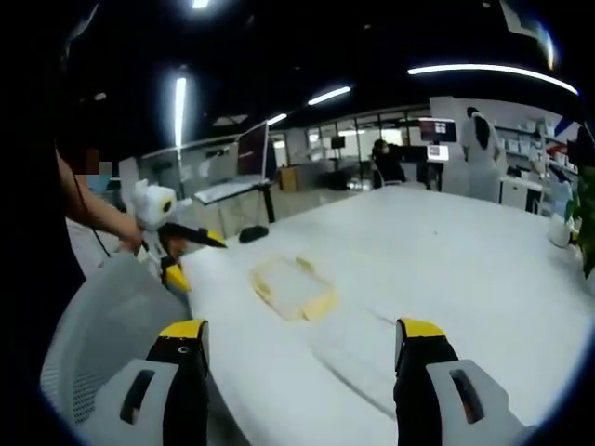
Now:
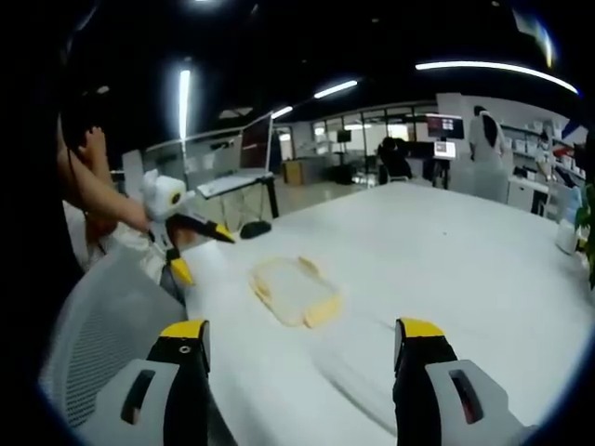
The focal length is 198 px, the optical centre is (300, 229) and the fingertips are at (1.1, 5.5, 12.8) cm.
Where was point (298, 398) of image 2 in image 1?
[300, 386]
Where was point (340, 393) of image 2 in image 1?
[340, 381]
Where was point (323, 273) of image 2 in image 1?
[320, 271]
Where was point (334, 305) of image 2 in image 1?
[330, 299]
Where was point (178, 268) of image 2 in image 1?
[174, 274]
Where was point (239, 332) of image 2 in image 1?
[241, 327]
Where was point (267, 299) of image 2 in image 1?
[267, 296]
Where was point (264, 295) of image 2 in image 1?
[264, 293]
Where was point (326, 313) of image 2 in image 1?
[324, 307]
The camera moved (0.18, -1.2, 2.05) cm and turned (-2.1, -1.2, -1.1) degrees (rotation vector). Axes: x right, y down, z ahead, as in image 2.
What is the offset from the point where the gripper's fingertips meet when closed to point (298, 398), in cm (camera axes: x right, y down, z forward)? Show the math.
Match in image 1: (300, 386)
Lens distortion: too large to triangulate
Depth by eye ≈ 15.2 cm
Right of the camera ≈ -0.2 cm
Down from the camera ≈ 17.9 cm
From the fingertips = (right, down, depth) − fingertips = (-0.2, 17.9, 15.2) − (1.1, 5.5, 12.8) = (-1.3, 12.4, 2.4) cm
If I closed now, would that point be between the fingertips? no
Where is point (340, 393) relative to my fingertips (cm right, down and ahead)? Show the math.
Match in image 1: (340, 381)
Lens distortion: too large to triangulate
Depth by eye ≈ 15.1 cm
Right of the camera ≈ 4.3 cm
Down from the camera ≈ 17.4 cm
From the fingertips = (right, down, depth) − fingertips = (4.3, 17.4, 15.1) − (1.1, 5.5, 12.8) = (3.2, 11.9, 2.3) cm
If I closed now, would that point be between the fingertips? no
